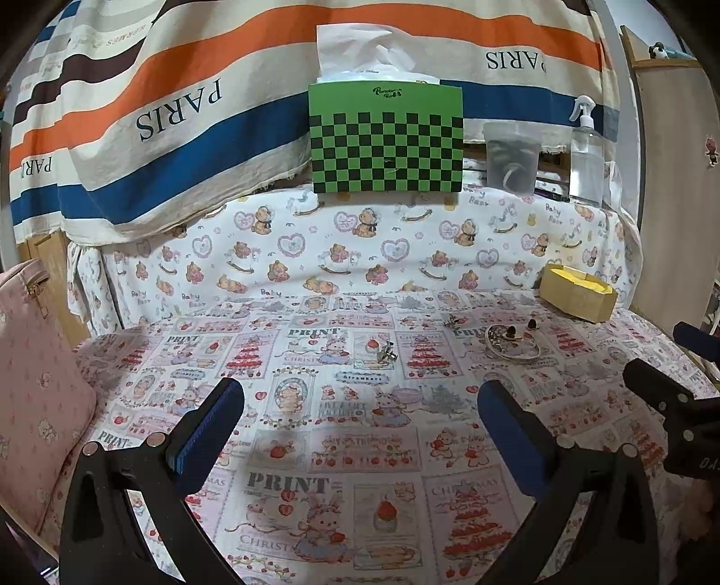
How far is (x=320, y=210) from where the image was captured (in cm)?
31.9

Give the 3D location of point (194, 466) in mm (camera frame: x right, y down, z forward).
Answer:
(-48, 49, 60)

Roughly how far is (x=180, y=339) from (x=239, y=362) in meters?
0.11

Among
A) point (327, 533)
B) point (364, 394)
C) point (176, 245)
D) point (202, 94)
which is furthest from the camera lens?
point (176, 245)

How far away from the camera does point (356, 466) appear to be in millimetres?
149

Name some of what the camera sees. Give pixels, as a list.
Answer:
- bangle [512,345]
- pink bag [32,383]

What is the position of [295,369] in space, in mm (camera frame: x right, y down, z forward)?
(-55, 61, 233)

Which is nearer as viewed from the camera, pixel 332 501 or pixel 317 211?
pixel 332 501

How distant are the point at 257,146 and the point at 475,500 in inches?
15.92

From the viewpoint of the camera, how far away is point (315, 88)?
0.23 metres

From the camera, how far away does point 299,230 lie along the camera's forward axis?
1.079ft

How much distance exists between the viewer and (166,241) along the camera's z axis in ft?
1.08

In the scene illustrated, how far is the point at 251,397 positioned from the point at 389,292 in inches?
8.98

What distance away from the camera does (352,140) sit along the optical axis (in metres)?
0.26

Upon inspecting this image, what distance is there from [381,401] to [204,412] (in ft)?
0.48

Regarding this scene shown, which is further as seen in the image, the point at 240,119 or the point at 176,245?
the point at 176,245

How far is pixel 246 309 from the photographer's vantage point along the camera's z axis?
34.5 cm

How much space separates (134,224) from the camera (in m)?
0.28
